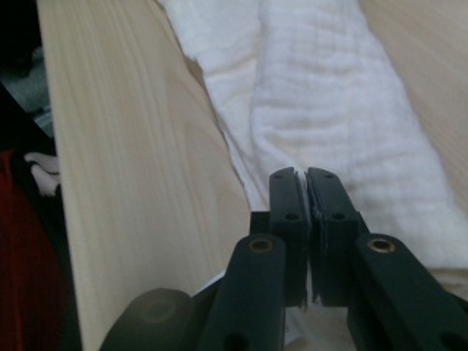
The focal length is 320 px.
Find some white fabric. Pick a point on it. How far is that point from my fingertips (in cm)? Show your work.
Where the fingertips would meet: pixel (298, 193), depth ≈ 11.2 cm
White fabric: pixel (306, 89), depth ≈ 13.4 cm
Forward = object depth - fingertip depth = 13.4 - 11.2 = 2.2 cm
Right of the fingertips ≈ 0.5 cm
Down from the fingertips ≈ -4.2 cm
Straight-line distance = sqrt(forward^2 + right^2 + down^2) = sqrt(2.2^2 + 0.5^2 + (-4.2)^2) = 4.8 cm
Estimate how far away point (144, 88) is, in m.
0.179
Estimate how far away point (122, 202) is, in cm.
14.4
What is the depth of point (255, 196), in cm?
11.9
